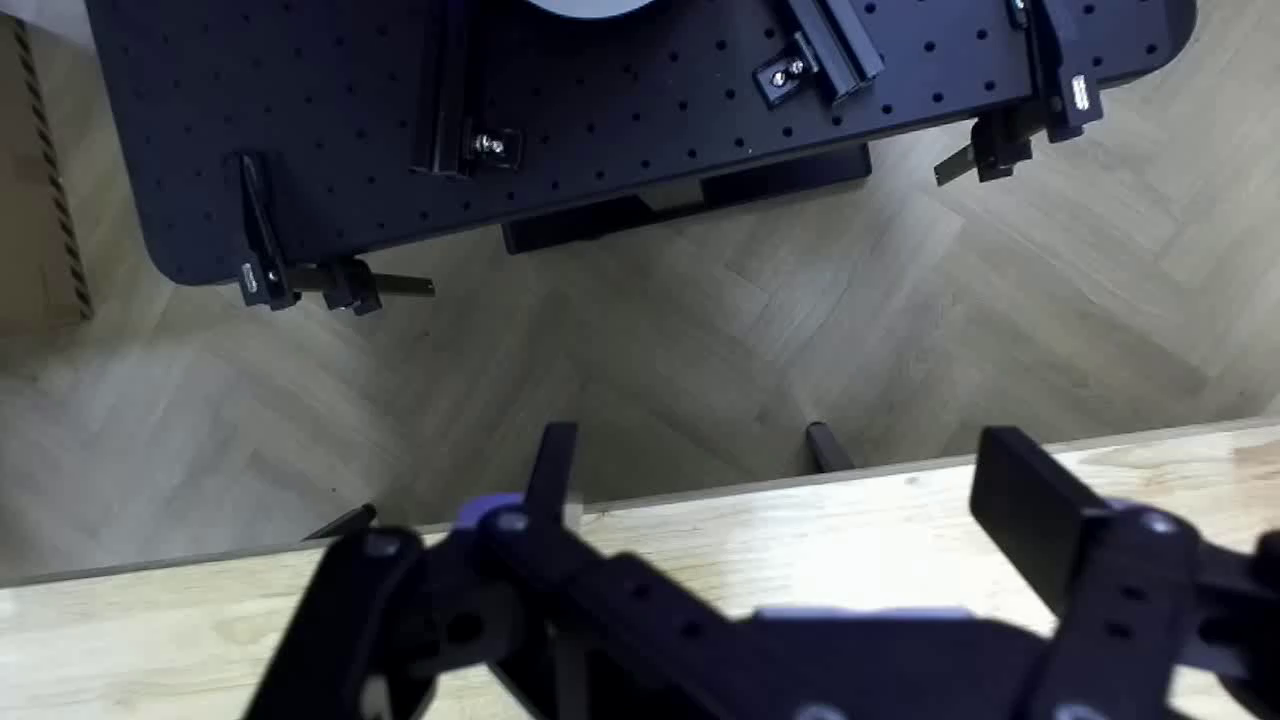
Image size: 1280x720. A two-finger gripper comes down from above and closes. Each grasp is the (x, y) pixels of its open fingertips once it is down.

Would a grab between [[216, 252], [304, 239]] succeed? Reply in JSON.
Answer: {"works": true}

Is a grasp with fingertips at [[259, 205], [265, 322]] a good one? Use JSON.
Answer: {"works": false, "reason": "finger_hits_object"}

